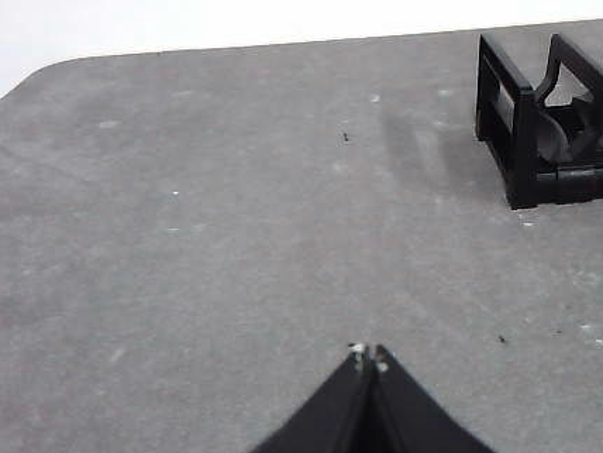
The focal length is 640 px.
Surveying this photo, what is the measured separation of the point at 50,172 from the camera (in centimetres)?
51.3

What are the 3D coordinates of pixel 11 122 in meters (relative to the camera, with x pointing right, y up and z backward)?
(-0.260, 0.094, -0.617)

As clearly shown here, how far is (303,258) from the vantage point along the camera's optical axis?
0.38 meters

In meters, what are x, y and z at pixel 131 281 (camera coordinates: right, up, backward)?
(-0.095, -0.031, -0.375)

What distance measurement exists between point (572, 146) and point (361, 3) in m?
0.41

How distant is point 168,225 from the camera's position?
0.42 m

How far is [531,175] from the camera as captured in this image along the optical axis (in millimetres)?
388

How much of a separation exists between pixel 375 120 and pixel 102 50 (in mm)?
395

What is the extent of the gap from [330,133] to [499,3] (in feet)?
1.12

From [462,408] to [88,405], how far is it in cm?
16.6

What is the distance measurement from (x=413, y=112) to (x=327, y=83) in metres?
0.11

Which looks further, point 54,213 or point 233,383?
point 54,213

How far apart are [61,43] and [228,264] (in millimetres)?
515

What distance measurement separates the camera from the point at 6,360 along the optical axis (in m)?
0.33

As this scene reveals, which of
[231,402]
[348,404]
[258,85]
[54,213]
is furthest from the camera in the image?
[258,85]

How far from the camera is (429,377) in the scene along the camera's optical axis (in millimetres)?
284

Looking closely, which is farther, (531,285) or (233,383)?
(531,285)

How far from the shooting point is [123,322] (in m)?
0.34

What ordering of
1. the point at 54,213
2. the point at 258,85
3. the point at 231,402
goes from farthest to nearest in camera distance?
the point at 258,85, the point at 54,213, the point at 231,402

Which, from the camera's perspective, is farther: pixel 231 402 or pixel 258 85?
pixel 258 85

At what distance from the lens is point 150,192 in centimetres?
46.7

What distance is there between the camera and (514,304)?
1.046ft

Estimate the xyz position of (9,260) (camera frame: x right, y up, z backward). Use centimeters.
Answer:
(-17.5, -2.1, -41.0)
